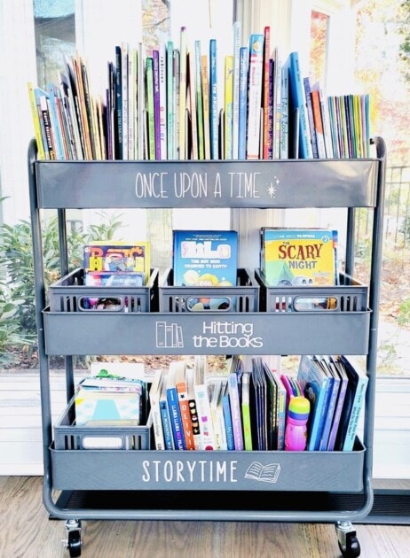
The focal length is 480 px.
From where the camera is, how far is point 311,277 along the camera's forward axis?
128 centimetres

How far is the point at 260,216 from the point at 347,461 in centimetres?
80

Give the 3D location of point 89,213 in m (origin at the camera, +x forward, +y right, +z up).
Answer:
(1.70, -0.41, 0.23)

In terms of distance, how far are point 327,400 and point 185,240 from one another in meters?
0.58

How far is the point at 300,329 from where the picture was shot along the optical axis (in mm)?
1191

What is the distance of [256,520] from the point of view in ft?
4.21

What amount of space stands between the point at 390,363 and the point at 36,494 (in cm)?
136

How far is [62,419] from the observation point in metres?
1.34

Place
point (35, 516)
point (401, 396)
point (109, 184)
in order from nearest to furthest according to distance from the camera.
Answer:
point (109, 184) < point (35, 516) < point (401, 396)

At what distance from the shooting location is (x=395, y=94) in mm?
1641

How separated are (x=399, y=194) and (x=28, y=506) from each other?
1.65 metres

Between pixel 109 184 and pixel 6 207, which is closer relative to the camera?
pixel 109 184

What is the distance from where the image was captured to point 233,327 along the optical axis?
3.91 feet

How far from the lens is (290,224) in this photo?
171 centimetres

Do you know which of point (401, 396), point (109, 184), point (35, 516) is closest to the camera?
point (109, 184)

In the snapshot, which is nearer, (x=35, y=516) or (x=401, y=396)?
(x=35, y=516)

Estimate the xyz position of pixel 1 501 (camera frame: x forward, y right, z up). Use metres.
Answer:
(1.59, -0.68, -0.74)

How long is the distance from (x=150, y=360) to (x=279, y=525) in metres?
0.72

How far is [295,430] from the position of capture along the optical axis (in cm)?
129

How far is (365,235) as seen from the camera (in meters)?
1.73

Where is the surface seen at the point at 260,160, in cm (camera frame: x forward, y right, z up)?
(114, 13, 28)

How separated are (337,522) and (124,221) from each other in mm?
1171
